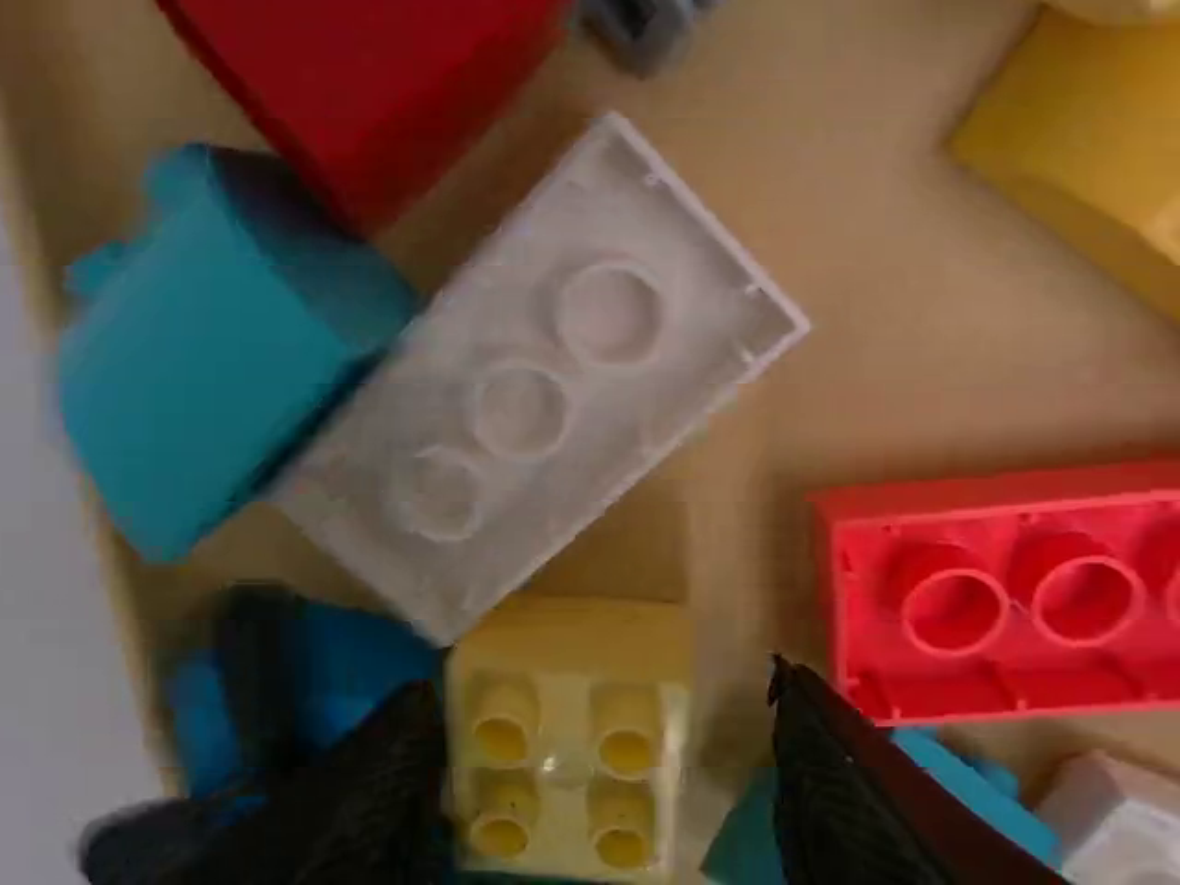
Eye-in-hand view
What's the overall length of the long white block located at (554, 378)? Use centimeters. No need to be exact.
6 cm
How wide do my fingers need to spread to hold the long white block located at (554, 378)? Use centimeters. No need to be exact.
3 cm
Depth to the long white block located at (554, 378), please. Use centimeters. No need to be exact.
9 cm
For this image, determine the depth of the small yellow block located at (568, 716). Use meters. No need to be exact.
0.09 m
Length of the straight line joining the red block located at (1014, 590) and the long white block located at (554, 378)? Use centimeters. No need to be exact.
7 cm
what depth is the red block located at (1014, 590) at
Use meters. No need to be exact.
0.09 m
